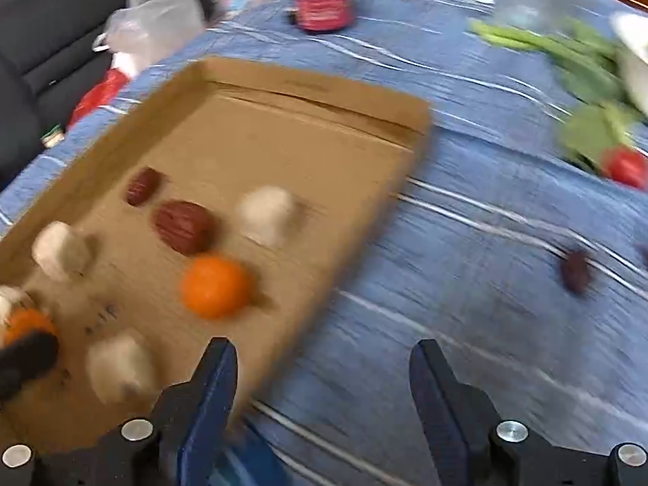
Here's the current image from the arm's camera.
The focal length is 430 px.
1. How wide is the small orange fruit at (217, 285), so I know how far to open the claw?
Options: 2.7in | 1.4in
1.4in
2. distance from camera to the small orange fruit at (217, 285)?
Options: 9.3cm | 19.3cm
19.3cm
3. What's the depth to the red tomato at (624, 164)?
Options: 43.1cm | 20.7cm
20.7cm
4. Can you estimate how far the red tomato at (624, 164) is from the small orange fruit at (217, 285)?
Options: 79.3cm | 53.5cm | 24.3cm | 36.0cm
24.3cm
